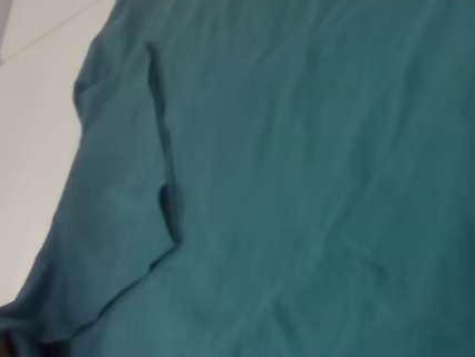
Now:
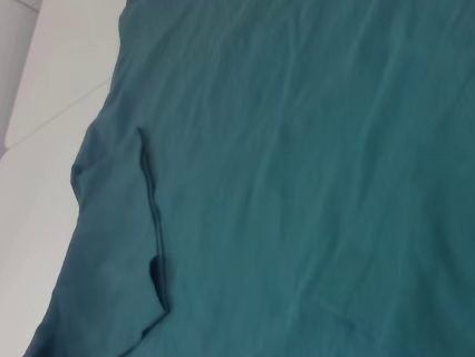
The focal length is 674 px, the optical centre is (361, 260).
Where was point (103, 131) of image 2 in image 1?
[108, 45]
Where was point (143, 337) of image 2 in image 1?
[151, 270]
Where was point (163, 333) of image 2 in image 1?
[172, 266]
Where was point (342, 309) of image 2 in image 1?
[372, 251]
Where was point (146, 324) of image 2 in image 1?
[154, 256]
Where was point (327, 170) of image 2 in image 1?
[358, 98]
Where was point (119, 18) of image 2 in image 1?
out of view
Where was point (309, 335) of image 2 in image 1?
[334, 277]
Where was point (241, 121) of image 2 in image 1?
[261, 40]
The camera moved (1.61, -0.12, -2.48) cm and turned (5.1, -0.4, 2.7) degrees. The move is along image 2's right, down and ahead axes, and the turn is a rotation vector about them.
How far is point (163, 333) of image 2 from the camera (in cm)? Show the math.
Match in image 1: (172, 266)
Lens distortion: small
Corrected for the turn = (172, 266) rotated by (-5.1, 0.4, -2.7) degrees = (178, 335)
Parallax in x = 178 − 163 = 15 px
Pixels from centre = 178 − 361 = -183 px
Depth = (focal length × move right − pixels from centre × move ahead) / parallax = (674 × 1.61 − (-183) × (-2.48)) / 15 = (1085.14 − 453.84) / 15 = 631.3 / 15 = 42.1 cm
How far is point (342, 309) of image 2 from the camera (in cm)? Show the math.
Match in image 1: (372, 251)
Lens distortion: small
Corrected for the turn = (372, 251) rotated by (-5.1, 0.4, -2.7) degrees = (378, 310)
Parallax in x = 378 − 342 = 36 px
Pixels from centre = 378 − 361 = 17 px
Depth = (focal length × move right − pixels from centre × move ahead) / parallax = (674 × 1.61 − 17 × (-2.48)) / 36 = (1085.14 − (-42.16)) / 36 = 1127.3 / 36 = 31.3 cm
